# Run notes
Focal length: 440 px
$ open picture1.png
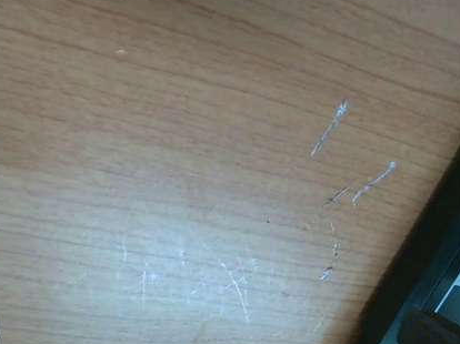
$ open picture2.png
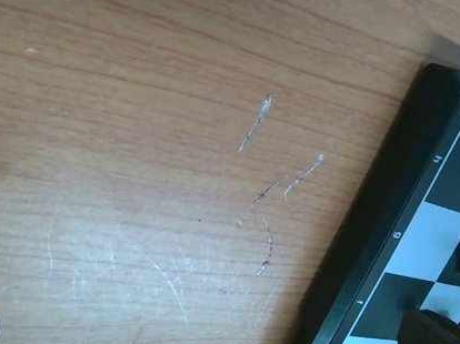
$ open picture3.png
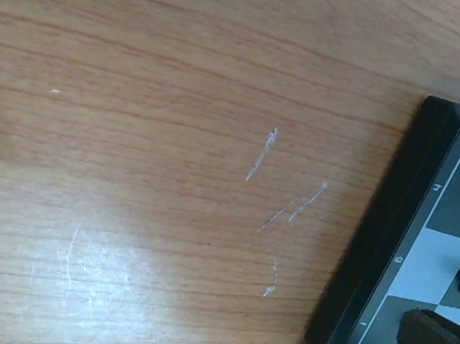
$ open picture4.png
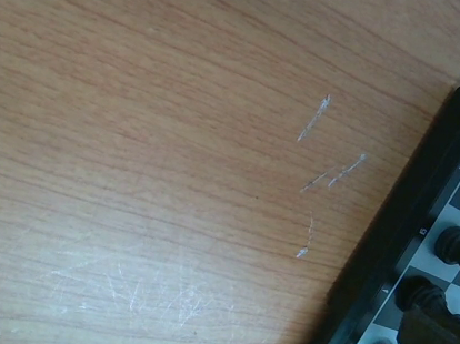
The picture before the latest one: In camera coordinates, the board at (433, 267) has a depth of 0.186 m.
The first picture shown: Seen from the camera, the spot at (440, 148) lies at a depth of 0.167 m.
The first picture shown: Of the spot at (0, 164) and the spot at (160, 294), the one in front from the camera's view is the spot at (0, 164).
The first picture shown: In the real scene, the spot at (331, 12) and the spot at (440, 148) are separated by 0.069 m, point to point.
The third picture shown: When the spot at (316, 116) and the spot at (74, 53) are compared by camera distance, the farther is the spot at (316, 116).
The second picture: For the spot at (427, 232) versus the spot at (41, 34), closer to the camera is the spot at (41, 34).
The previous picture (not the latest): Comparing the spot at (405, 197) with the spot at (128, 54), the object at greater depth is the spot at (405, 197).
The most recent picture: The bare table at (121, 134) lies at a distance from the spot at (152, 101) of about 0.016 m.
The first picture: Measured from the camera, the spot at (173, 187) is 0.141 m away.
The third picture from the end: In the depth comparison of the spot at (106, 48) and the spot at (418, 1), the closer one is the spot at (106, 48).
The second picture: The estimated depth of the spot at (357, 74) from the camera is 0.156 m.
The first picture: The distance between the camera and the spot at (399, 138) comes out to 0.160 m.
